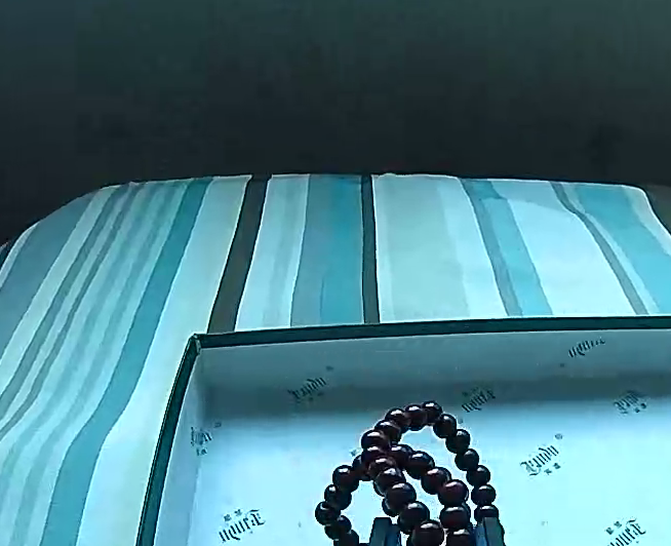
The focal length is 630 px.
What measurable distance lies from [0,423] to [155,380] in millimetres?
91

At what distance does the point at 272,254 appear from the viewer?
0.419 metres

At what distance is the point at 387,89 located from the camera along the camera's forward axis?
0.672m

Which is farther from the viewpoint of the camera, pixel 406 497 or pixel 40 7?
pixel 40 7

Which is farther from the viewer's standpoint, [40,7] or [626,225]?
[40,7]

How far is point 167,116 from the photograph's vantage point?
2.267 ft

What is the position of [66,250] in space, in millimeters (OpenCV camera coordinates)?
(-203, -23, 446)

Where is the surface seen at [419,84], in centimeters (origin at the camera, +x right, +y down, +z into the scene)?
(8.5, -20.8, 66.8)

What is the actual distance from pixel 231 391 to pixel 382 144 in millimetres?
480

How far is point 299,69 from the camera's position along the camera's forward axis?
0.662 metres

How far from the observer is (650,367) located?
0.902 feet

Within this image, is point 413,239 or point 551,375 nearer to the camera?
point 551,375

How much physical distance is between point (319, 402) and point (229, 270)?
0.506 ft

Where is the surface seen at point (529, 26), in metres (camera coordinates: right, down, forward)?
(0.196, -0.272, 0.622)

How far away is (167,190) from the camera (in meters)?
0.507

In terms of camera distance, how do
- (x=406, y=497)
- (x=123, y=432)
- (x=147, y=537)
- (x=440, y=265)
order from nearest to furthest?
(x=406, y=497) < (x=147, y=537) < (x=123, y=432) < (x=440, y=265)

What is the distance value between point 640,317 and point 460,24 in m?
0.462

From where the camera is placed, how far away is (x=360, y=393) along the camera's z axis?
27.9 centimetres

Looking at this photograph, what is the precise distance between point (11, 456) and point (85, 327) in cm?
11.4

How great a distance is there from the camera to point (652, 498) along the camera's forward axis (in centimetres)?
22.2

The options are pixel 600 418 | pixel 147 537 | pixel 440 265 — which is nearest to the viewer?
pixel 147 537

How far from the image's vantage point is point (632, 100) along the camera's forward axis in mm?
656

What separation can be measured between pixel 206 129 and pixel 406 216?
35.7 centimetres
